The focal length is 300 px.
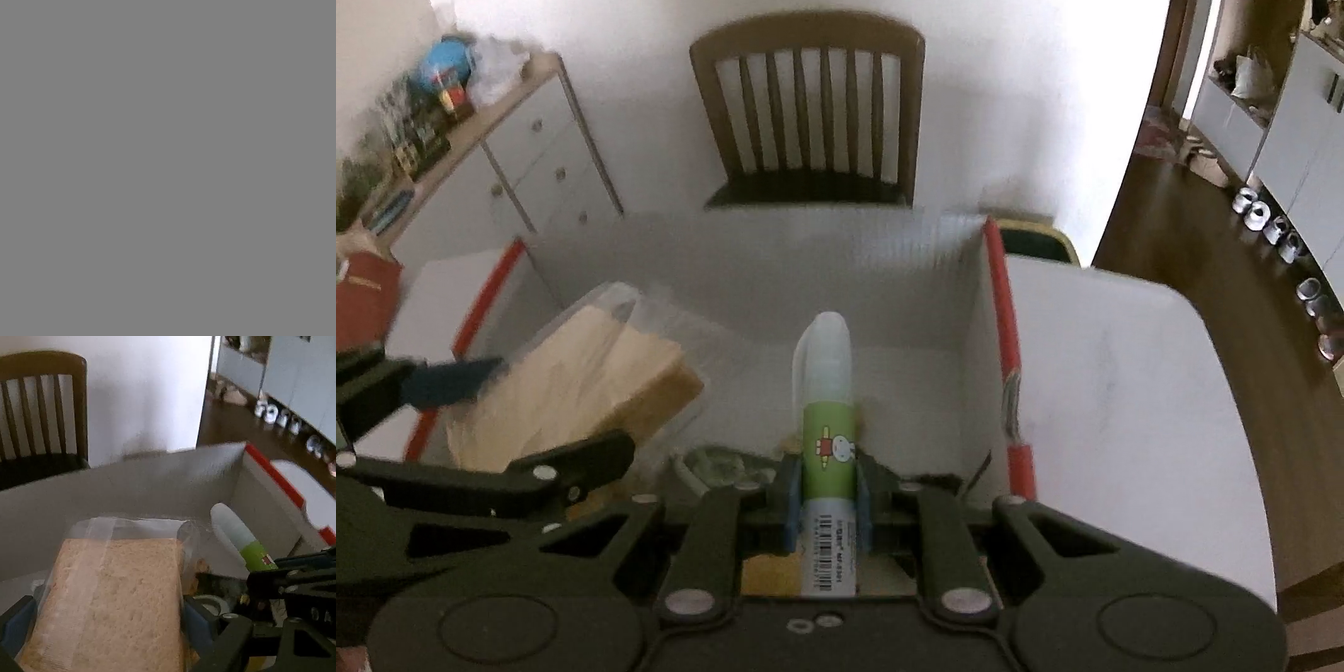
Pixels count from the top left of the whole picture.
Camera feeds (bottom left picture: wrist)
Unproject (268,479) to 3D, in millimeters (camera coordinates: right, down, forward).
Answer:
(94, -23, 265)

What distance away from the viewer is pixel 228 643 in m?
0.082

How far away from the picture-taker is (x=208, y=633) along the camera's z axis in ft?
0.339

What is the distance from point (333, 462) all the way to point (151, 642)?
7.230 ft

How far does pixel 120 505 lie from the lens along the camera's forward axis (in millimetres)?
260

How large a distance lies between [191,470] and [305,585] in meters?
0.162

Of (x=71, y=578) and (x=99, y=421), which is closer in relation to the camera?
(x=71, y=578)

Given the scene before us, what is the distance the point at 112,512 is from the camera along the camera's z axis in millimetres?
261

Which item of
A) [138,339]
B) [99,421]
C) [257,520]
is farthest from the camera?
[99,421]

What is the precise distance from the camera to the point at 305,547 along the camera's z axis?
0.780 feet

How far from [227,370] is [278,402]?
0.633m

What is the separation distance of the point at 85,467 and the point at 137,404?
313 millimetres

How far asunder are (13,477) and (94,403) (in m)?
0.373

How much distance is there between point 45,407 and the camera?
2.747 ft

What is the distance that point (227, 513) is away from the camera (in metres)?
0.222

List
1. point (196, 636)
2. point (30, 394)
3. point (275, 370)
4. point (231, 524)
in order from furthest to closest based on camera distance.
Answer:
point (275, 370), point (30, 394), point (231, 524), point (196, 636)

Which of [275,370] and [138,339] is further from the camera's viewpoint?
[275,370]

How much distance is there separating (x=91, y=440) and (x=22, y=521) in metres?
0.896

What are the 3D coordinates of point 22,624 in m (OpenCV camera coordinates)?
(-0.059, 0.050, 0.105)

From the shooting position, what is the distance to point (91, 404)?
96.4cm

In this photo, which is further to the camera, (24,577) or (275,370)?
(275,370)

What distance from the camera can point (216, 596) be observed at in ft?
0.789

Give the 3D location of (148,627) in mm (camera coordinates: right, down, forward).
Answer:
(-7, 53, 120)
